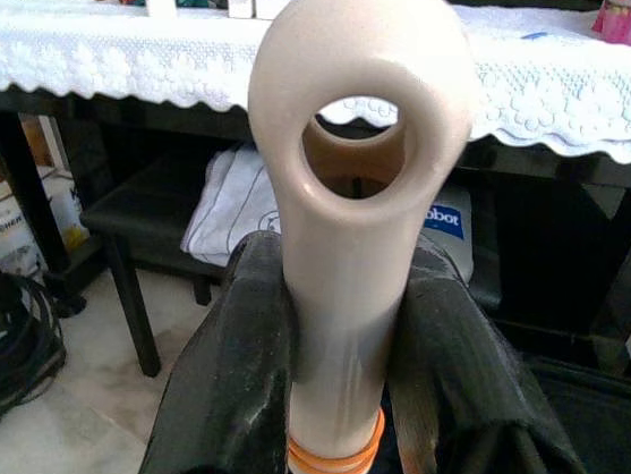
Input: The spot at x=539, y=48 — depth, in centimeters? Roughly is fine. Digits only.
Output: 56
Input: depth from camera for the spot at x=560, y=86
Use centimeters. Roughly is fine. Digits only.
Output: 55
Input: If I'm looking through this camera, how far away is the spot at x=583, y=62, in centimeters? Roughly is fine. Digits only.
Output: 54
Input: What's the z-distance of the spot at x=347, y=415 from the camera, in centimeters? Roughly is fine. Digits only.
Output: 9
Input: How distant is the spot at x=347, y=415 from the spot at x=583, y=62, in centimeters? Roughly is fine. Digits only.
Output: 59
